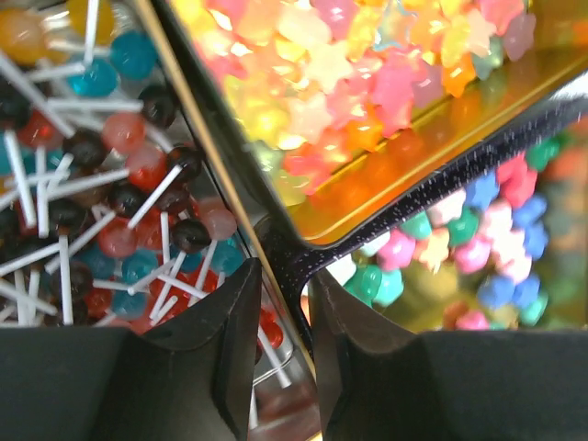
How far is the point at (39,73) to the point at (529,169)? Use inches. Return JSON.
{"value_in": 9.6}

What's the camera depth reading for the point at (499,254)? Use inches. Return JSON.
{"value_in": 8.5}

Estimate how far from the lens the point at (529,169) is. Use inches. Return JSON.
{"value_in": 8.2}

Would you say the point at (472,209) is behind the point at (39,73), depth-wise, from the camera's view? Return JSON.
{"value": true}

